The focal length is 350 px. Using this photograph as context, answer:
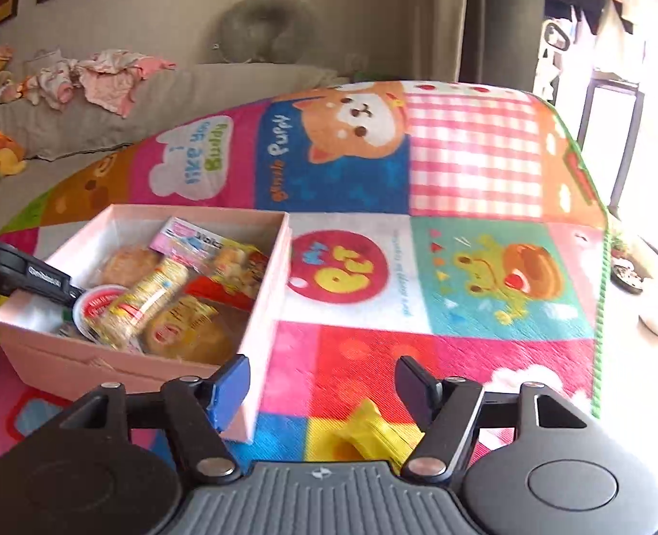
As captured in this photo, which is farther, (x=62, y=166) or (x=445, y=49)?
(x=62, y=166)

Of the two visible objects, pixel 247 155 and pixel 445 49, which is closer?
pixel 247 155

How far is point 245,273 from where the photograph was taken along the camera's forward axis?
0.297 metres

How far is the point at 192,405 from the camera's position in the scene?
76 millimetres

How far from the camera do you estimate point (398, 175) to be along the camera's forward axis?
0.447 m

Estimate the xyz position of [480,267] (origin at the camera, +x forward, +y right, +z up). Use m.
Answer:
(0.395, 0.178, 0.000)

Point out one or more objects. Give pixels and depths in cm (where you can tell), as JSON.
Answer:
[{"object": "play mat", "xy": [461, 265], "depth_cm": 39.9}, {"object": "yellow packet", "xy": [372, 435], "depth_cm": 19.8}, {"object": "pink cardboard box", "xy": [264, 308]}, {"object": "grey sofa", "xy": [221, 87], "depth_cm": 96.8}]

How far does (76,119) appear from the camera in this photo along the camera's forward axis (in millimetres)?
1014

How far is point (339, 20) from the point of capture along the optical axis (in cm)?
100.9

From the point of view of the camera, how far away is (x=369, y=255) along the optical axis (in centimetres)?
41.2

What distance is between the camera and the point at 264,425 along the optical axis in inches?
8.64

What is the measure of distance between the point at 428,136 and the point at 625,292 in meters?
1.767

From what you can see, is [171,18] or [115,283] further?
[171,18]

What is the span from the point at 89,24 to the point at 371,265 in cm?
162.0

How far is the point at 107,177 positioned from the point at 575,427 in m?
0.596

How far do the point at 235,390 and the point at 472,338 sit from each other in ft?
0.854

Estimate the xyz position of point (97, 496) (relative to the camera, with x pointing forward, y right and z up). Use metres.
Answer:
(0.040, -0.038, -0.037)

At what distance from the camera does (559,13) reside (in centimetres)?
119.0
